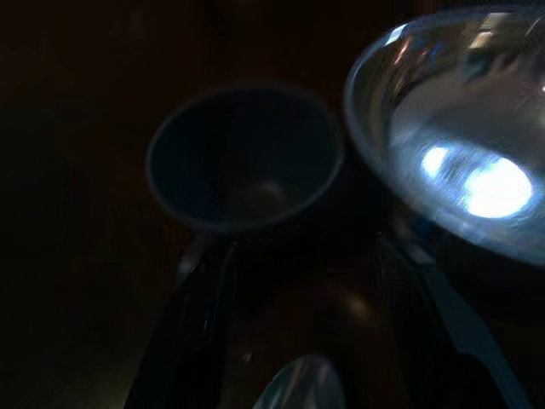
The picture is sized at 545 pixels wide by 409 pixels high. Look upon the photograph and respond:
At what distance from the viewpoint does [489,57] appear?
0.179 meters

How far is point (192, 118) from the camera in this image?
0.678 ft

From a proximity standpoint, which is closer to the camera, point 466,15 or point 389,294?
point 389,294

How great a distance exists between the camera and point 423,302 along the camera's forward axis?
7.5cm

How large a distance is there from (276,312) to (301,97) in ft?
0.395

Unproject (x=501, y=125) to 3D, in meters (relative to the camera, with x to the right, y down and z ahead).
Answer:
(0.119, -0.039, 0.179)

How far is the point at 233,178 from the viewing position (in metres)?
0.222

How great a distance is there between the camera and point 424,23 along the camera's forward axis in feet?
0.562

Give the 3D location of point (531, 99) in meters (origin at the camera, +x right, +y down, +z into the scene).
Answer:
(0.131, -0.052, 0.175)

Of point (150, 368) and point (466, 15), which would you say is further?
point (466, 15)

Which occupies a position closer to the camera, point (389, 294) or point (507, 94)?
point (389, 294)

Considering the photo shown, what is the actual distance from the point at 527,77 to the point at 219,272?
0.187 m

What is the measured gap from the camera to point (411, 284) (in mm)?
80

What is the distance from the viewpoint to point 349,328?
0.545 feet

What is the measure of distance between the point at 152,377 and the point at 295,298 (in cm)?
12.2

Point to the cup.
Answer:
(243,158)

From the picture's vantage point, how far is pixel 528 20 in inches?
6.64
